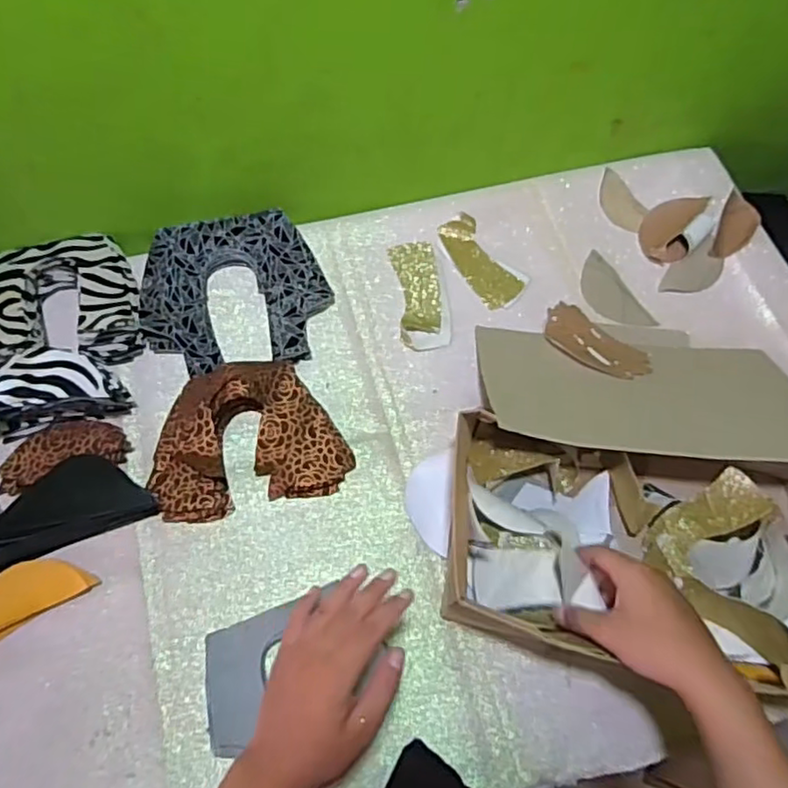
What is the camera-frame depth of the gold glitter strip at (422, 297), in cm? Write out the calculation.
Edge pixels: (412, 242), (429, 351)
True size across the view ≈ 12.6 cm
Apparent size = sqrt((429 - 412)^2 + (351 - 242)^2) = 110 px
Focal length ≈ 630 px
Distance = focal length * true size / apparent size = 630 * 12.6 / 110 = 72.2 cm
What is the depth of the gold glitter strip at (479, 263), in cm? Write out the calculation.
Edge pixels: (445, 222), (511, 303)
True size across the view ≈ 12.2 cm
Apparent size = sqrt((511 - 445)^2 + (303 - 222)^2) = 104 px
Distance = focal length * true size / apparent size = 630 * 12.2 / 104 = 73.9 cm
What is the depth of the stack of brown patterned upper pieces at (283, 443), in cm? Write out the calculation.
Edge pixels: (153, 458), (355, 458)
True size across the view ≈ 19.8 cm
Apparent size = 355 - 153 = 202 px
Distance = focal length * true size / apparent size = 630 * 19.8 / 202 = 61.8 cm
